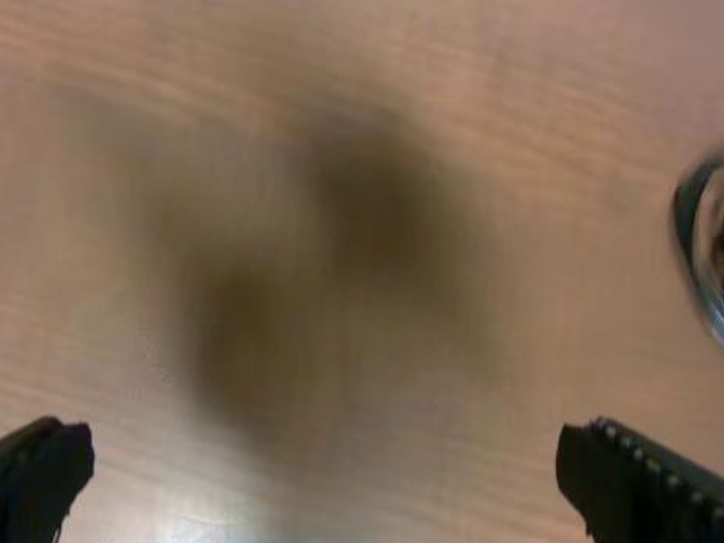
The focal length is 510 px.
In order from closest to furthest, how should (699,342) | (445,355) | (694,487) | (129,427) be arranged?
1. (694,487)
2. (129,427)
3. (445,355)
4. (699,342)

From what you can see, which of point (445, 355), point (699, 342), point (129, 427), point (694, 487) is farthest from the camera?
point (699, 342)

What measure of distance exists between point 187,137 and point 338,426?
0.16m

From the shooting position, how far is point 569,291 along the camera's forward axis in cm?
26.7

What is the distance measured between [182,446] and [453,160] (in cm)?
19.5

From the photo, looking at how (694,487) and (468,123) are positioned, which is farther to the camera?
(468,123)

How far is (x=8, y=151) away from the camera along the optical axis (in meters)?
0.24

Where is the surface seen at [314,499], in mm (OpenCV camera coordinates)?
(-21, 99, 221)

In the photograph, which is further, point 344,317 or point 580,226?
point 580,226

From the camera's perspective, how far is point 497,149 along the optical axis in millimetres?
283

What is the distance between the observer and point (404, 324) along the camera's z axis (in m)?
0.25

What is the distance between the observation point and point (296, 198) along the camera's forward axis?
0.26 m

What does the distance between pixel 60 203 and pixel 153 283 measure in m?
0.06

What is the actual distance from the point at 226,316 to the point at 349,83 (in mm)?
143

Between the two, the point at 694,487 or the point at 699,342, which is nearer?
the point at 694,487

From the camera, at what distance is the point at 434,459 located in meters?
0.23

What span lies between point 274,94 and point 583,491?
23.7 centimetres

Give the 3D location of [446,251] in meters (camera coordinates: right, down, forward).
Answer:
(0.042, -0.010, 0.262)

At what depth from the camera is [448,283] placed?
10.16 inches

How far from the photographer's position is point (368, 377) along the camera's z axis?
239 millimetres

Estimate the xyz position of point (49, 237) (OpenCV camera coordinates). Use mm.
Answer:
(-148, -16, 232)

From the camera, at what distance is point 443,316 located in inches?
9.96
